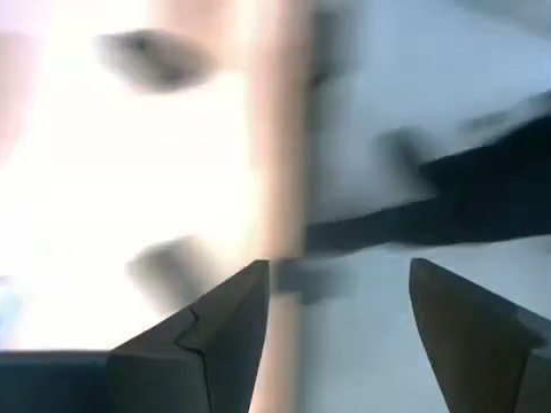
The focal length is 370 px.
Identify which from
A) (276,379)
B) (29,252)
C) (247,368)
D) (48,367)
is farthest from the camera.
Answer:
(276,379)

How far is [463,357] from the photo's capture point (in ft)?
0.242

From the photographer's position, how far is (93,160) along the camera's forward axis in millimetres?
257

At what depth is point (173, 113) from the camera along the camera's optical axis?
0.271m

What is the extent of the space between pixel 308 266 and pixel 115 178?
0.480ft

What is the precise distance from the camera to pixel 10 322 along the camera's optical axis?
0.239 meters

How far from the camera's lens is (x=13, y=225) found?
244mm

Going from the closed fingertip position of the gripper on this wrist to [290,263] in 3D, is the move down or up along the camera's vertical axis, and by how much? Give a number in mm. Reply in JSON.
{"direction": "down", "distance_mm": 22}

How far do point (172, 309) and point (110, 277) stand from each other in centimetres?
4.5

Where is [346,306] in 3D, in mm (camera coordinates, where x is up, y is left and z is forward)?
(-80, -57, 292)

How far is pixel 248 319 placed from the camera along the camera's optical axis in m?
0.081

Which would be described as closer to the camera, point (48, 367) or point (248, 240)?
point (48, 367)

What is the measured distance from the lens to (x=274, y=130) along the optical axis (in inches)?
11.22

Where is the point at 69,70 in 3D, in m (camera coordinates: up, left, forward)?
(0.090, 0.136, 0.259)

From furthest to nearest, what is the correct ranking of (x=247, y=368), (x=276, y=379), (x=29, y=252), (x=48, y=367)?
(x=276, y=379) → (x=29, y=252) → (x=247, y=368) → (x=48, y=367)

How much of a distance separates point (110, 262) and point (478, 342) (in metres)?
0.236

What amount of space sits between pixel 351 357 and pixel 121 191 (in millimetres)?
215

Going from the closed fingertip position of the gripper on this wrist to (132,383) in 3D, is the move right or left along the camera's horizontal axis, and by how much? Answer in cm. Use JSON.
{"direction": "left", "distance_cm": 3.5}

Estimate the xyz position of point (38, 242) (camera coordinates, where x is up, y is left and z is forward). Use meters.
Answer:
(-0.023, 0.148, 0.246)

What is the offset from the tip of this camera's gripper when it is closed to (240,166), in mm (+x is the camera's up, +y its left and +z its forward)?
(49, 45, 169)

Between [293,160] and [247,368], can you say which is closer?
[247,368]

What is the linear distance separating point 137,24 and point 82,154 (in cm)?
10.0

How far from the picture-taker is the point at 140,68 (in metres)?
0.269

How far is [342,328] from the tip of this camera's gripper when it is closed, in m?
0.202

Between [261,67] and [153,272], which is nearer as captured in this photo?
[153,272]

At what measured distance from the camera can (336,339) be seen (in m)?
0.289
